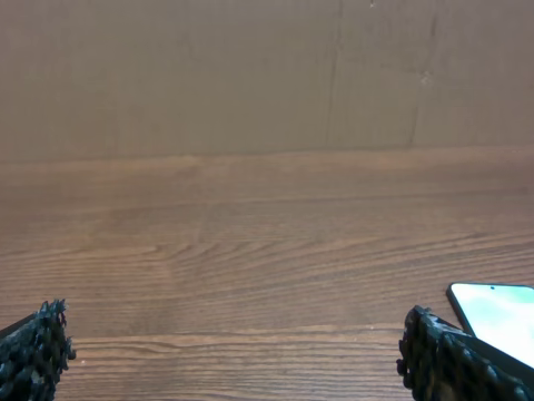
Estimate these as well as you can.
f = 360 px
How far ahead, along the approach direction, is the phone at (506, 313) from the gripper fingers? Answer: 0.153 m.
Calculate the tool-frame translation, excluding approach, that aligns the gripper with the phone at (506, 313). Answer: 0.221 m right, 0.140 m down.
